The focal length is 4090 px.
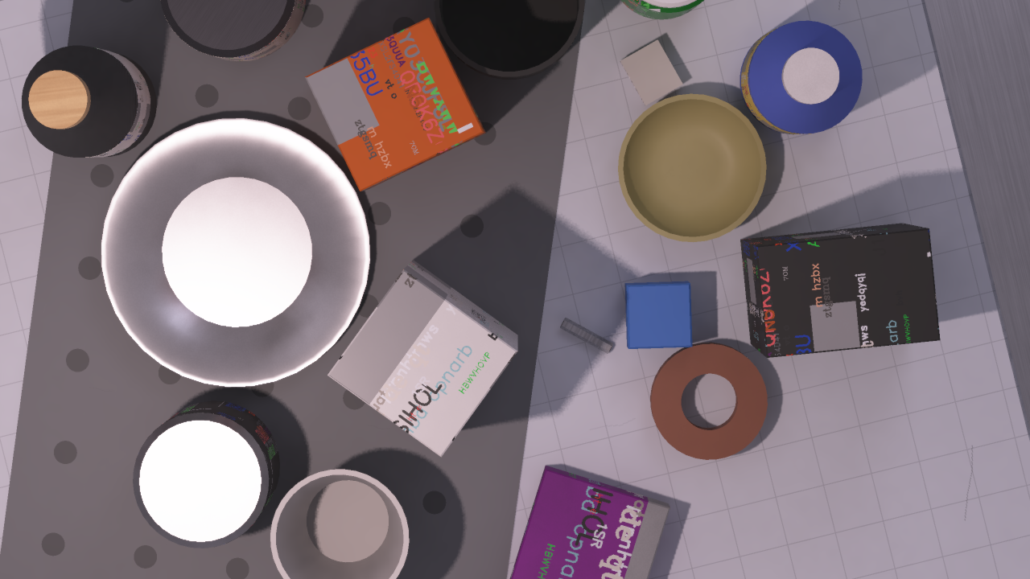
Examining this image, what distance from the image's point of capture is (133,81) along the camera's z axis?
7.240 ft

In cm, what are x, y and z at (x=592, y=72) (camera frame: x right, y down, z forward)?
(4.4, -12.3, 232.2)

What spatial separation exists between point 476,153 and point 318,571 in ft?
0.831

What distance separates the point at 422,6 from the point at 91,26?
0.188 meters

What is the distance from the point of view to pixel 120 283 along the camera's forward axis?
2311 millimetres

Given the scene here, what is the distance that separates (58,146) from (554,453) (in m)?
0.351

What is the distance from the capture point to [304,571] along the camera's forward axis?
226.3 cm

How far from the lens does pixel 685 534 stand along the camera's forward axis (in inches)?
91.76

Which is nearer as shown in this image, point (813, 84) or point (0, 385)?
point (813, 84)

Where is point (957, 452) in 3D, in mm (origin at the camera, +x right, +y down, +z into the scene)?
(252, 93, 2329)

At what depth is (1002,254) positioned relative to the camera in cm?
311.8

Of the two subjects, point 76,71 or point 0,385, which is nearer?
point 76,71

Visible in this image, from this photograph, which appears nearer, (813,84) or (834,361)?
(813,84)

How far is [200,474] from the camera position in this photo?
221.9 cm

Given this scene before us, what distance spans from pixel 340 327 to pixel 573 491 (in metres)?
0.161

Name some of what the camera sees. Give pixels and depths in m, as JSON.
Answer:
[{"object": "box", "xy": [426, 358], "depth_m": 2.141}]

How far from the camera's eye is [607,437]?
232.9 centimetres

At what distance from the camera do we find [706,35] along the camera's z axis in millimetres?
2321
